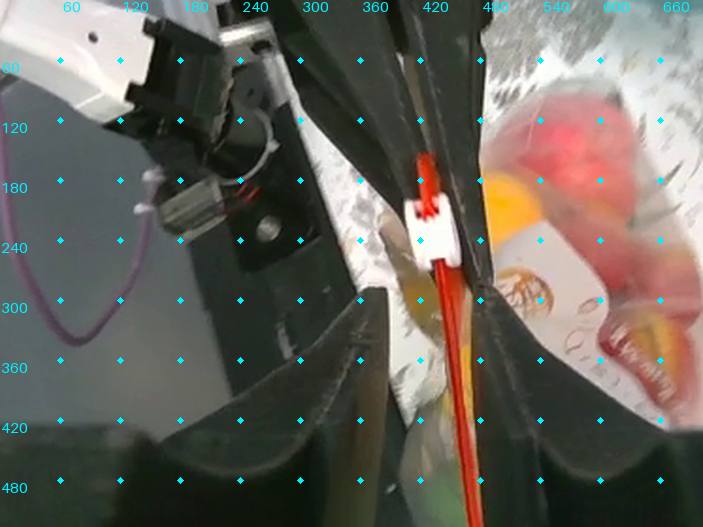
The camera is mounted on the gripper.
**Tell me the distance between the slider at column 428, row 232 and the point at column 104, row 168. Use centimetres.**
A string stretched from the slider at column 428, row 232 to the point at column 104, row 168 would measure 59.4 cm.

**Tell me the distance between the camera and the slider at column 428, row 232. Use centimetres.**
From where the picture was taken, the slider at column 428, row 232 is about 15.9 cm away.

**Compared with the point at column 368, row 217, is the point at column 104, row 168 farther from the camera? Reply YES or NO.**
YES

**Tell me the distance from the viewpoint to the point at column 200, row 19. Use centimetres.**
The image puts the point at column 200, row 19 at a depth of 69.2 cm.

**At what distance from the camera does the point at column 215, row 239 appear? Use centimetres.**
The distance from the camera to the point at column 215, row 239 comes out to 61.1 cm.

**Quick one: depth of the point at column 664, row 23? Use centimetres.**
In this image, the depth of the point at column 664, row 23 is roughly 47.2 cm.

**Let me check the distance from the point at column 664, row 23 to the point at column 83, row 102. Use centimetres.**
Going straight from the point at column 664, row 23 to the point at column 83, row 102 covers 38.4 cm.

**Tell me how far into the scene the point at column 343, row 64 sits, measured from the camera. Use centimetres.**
The z-distance from the camera to the point at column 343, row 64 is 15.3 cm.

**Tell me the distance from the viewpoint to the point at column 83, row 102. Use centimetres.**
The camera is separated from the point at column 83, row 102 by 47.8 cm.

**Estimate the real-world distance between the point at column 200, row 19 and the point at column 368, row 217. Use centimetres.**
Going straight from the point at column 200, row 19 to the point at column 368, row 217 covers 28.7 cm.

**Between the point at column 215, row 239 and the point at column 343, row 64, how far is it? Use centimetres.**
As the crow flies, the point at column 343, row 64 to the point at column 215, row 239 is 47.1 cm.

